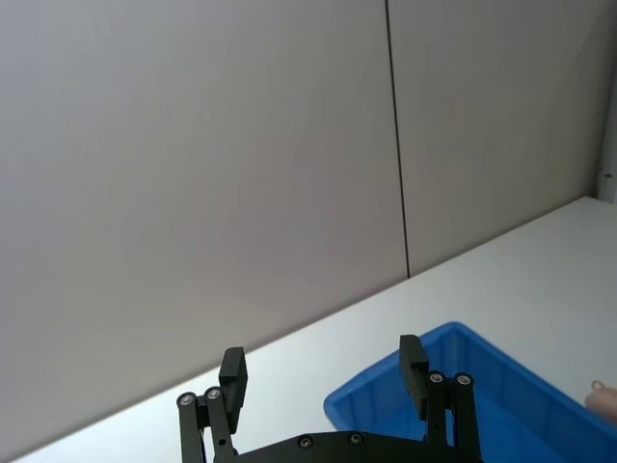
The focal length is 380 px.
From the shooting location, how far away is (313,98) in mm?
448

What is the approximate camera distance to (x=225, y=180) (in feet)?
1.427

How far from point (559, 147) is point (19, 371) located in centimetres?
84.6

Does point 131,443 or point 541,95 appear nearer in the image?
point 131,443

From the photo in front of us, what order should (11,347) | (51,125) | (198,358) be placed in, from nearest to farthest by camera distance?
1. (51,125)
2. (11,347)
3. (198,358)

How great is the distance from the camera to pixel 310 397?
44.0cm

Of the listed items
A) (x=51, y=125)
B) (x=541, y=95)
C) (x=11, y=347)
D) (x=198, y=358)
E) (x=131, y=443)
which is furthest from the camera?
(x=541, y=95)

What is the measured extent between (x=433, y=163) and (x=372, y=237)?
5.56 inches

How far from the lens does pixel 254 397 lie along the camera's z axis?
451mm

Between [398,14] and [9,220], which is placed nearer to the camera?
[9,220]

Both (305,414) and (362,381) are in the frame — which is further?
(305,414)

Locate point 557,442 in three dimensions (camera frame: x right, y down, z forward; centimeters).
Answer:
(21.8, 19.0, 33.1)

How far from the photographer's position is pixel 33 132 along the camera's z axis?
0.343 metres

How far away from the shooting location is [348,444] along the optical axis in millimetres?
123

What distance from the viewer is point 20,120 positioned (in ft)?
1.103

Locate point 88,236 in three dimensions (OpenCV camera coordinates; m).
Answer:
(-0.230, 0.011, 0.392)

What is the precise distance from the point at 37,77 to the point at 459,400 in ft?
1.325

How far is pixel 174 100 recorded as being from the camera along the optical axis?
38.5cm

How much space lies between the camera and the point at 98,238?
0.397 meters

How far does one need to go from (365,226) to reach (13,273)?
0.414 m

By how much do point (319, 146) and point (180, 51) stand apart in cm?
18.6

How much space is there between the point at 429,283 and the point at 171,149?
0.415m

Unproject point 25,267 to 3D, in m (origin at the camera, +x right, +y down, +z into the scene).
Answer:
(-0.284, 0.041, 0.375)
